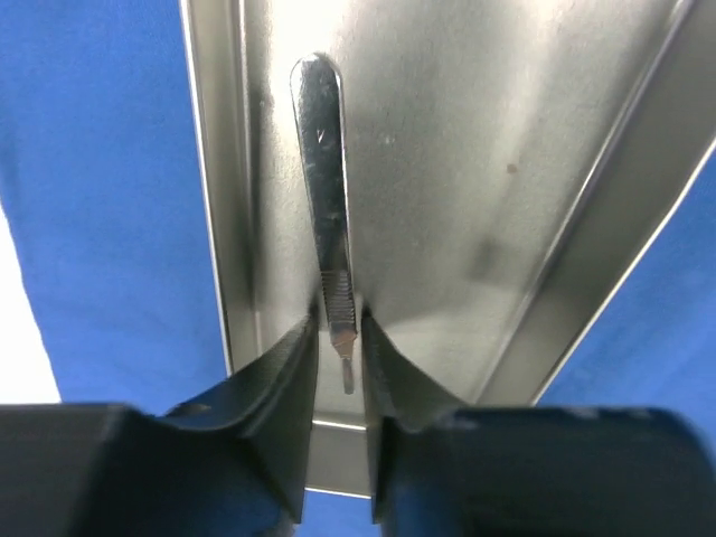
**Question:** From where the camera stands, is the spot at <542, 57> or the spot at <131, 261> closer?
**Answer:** spot at <542, 57>

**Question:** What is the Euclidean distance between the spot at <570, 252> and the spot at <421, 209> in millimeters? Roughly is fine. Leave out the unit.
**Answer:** 43

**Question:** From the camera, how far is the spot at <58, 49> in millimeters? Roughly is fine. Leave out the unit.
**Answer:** 100

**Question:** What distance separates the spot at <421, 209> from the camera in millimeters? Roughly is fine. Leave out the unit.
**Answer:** 120

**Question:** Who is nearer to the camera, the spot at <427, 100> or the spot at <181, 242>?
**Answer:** spot at <427, 100>

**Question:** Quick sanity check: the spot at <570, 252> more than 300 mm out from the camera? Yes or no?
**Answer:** no

